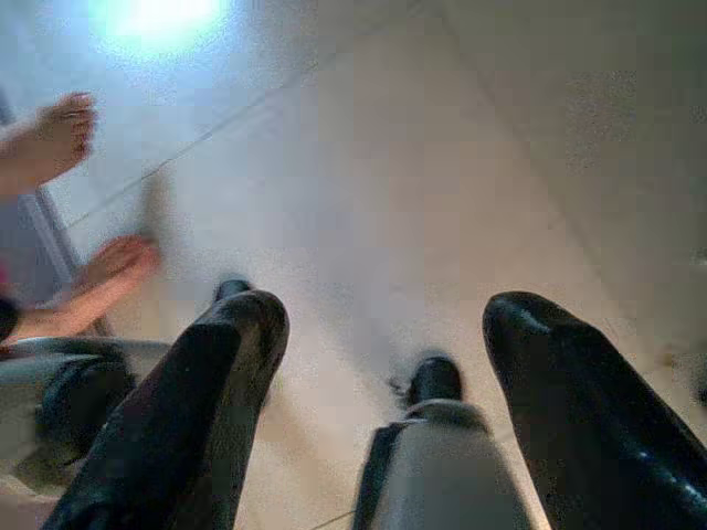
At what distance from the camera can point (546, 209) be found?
0.591 meters

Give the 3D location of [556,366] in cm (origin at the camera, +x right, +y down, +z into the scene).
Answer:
(3.2, 1.7, 7.0)

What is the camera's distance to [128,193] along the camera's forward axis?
0.679 m

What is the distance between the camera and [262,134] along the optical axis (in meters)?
0.646

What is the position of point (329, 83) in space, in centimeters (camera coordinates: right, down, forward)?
(-3.4, -24.8, 63.2)

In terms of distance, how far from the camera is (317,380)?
638 mm

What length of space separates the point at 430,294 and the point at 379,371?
12.9 centimetres

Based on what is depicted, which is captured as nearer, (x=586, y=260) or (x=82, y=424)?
(x=82, y=424)

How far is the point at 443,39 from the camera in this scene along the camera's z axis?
611 millimetres

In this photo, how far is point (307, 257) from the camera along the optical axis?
0.641 meters

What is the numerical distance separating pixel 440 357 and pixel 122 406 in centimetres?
58.1

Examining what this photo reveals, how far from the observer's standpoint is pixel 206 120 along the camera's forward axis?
660 millimetres

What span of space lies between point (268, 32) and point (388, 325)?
1.485ft

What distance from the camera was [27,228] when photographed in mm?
700

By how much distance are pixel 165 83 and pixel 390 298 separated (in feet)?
1.522

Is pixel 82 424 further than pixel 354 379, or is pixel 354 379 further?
pixel 354 379

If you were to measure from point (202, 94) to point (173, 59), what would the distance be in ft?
0.239

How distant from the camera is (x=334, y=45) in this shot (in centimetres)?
63.1

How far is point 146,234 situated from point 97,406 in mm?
412

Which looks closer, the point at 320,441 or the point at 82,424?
the point at 82,424

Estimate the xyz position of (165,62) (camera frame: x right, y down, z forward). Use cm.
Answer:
(-28.3, -29.5, 67.2)
